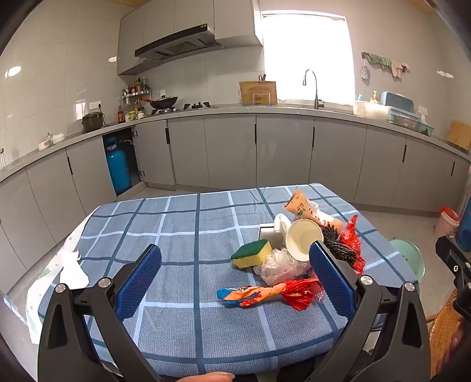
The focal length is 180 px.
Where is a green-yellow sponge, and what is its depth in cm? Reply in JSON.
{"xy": [252, 252], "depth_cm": 30.4}
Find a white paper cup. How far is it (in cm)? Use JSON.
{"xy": [301, 239], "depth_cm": 29.7}
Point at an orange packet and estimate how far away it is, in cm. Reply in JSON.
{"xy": [309, 210], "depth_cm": 39.5}
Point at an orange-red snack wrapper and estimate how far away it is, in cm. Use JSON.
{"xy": [265, 293], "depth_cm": 25.0}
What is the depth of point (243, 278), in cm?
31.8
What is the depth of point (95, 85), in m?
1.387
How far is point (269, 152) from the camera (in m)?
1.347
